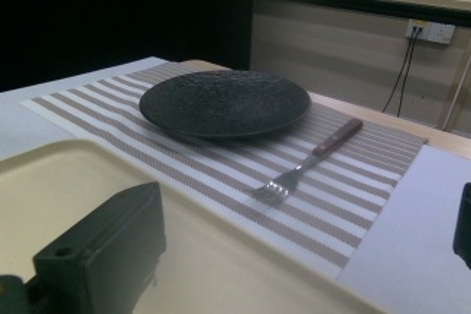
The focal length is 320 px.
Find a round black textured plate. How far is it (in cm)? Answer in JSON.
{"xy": [211, 104], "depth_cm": 40.7}
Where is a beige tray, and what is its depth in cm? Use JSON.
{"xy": [236, 297], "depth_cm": 18.8}
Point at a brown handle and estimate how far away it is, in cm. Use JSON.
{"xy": [343, 133], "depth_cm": 35.2}
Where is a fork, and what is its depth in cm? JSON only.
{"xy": [272, 191], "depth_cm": 27.7}
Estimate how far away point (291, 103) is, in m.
0.402
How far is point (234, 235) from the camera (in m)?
0.223
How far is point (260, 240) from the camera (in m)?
0.215
